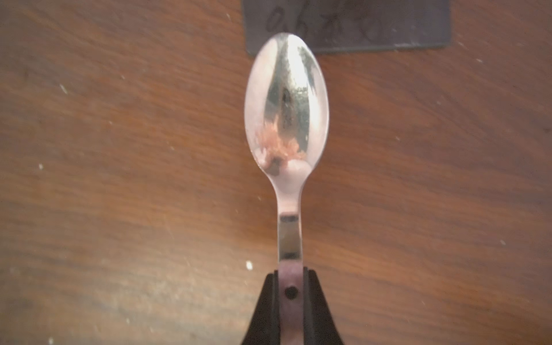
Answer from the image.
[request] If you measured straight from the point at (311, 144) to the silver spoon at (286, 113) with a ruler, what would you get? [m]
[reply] 0.018m.
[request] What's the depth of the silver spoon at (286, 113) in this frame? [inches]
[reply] 3.6in.
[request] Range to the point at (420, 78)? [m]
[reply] 0.132m.
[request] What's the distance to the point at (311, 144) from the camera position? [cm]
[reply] 9.5cm.
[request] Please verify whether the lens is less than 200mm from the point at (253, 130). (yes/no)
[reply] Yes.
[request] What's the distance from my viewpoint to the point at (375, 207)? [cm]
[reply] 13.6cm.
